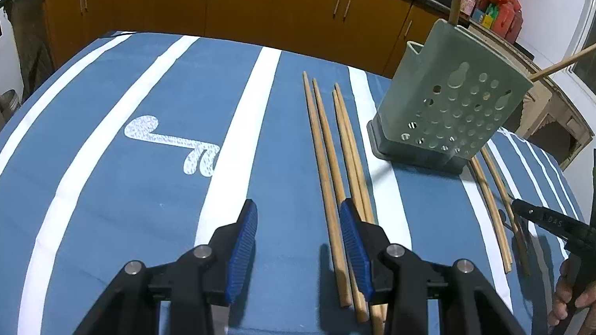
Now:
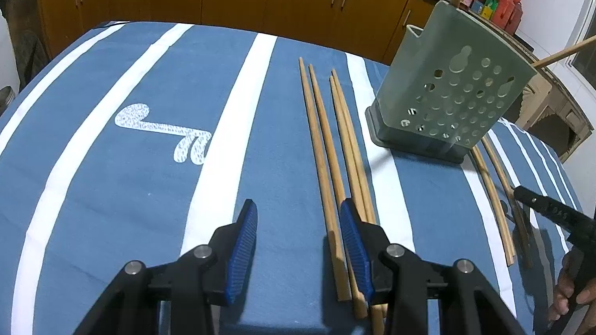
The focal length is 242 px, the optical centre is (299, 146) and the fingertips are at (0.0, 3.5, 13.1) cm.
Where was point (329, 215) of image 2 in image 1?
[333, 227]
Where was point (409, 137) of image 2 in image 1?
[409, 150]
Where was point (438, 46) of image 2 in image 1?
[437, 63]
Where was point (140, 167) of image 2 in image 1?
[150, 178]
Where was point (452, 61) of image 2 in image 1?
[450, 77]
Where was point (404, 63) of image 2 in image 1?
[405, 80]
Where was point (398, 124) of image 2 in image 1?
[398, 137]
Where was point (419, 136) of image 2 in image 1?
[419, 149]
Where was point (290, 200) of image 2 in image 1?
[295, 212]
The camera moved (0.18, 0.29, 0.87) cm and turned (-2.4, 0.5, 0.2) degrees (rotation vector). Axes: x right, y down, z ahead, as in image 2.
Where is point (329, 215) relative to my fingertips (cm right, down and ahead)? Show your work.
In image 1: (333, 227)
Lens distortion: small
Corrected for the turn = (333, 227) rotated by (2.4, -0.5, -0.2) degrees = (331, 216)
Disparity in x = 331 - 329 = 2 px, too small to triangulate
Estimated depth ≈ 16.0 cm
Right of the camera = (x - centre x) * depth / focal length = (329 - 299) * 16.0 / 242 = 2.0 cm
Down from the camera = (y - centre y) * depth / focal length = (215 - 146) * 16.0 / 242 = 4.6 cm
Offset = (right, down, depth) - fingertips = (2.0, 4.6, 16.0) - (0.0, 3.5, 13.1) = (2.0, 1.1, 2.9) cm
Between the fingers? no
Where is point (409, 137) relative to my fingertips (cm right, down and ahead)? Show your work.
In image 1: (409, 150)
Lens distortion: small
Corrected for the turn = (409, 150) rotated by (2.4, -0.5, -0.2) degrees = (406, 139)
Disparity in x = 406 - 409 = -3 px, too small to triangulate
Estimated depth ≈ 21.7 cm
Right of the camera ≈ 10.6 cm
Down from the camera ≈ -0.9 cm
Offset = (right, down, depth) - fingertips = (10.6, -0.9, 21.7) - (0.0, 3.5, 13.1) = (10.6, -4.4, 8.6) cm
Between the fingers? no
